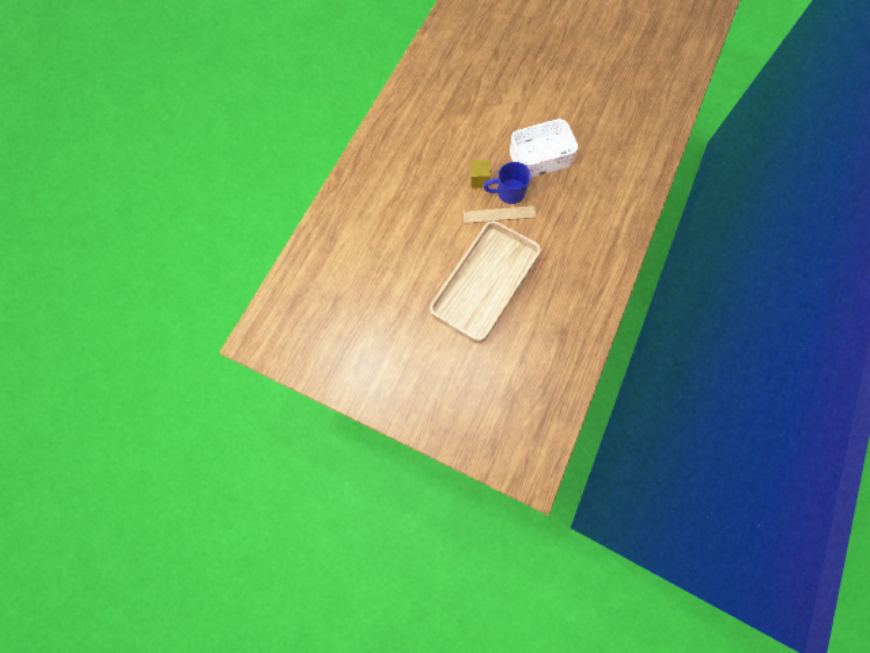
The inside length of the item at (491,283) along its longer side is 24.3 centimeters.
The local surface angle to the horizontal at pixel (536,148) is 0 deg.
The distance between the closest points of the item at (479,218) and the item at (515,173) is 1.2 centimeters.
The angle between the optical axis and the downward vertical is 18 deg.
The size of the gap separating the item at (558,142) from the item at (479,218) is 7.7 centimeters.
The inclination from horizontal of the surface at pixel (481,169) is 2 deg.
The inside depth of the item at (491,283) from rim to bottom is 2.5 centimeters.
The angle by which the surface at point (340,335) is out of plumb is 90 deg.
